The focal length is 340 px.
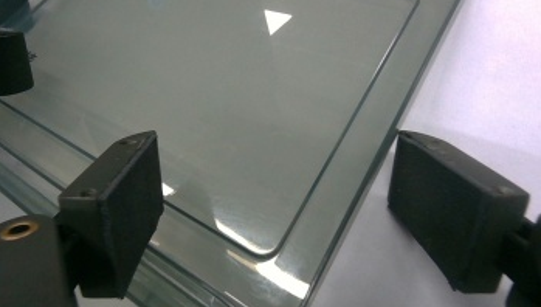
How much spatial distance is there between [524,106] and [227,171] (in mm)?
95

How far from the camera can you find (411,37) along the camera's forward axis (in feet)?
0.397

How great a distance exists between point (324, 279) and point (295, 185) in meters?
0.031

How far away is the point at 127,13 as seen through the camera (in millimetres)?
165

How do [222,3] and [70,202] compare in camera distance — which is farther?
[222,3]

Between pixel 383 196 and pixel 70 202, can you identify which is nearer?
pixel 70 202

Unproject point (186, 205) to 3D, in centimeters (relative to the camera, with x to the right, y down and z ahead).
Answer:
(-2.8, 1.7, 11.0)

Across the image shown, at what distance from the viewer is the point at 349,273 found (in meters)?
0.102

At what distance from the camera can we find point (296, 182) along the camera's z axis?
0.112 meters

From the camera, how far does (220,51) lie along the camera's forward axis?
14.1 cm

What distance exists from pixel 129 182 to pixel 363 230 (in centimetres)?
7.0

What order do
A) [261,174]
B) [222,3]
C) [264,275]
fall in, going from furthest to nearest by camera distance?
[222,3]
[261,174]
[264,275]

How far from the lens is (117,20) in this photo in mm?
165

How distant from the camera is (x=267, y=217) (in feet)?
0.360

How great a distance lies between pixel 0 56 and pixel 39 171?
0.045m

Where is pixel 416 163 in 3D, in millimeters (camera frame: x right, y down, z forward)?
(35, 3, 84)

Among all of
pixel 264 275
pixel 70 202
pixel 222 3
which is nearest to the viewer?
pixel 70 202

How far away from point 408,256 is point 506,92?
0.059 metres

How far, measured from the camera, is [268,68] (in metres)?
0.131

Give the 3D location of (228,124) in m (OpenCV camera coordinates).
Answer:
(-0.016, -0.011, 0.127)

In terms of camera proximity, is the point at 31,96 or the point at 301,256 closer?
the point at 301,256

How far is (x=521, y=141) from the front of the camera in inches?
3.99

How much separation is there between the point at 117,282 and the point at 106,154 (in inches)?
1.27
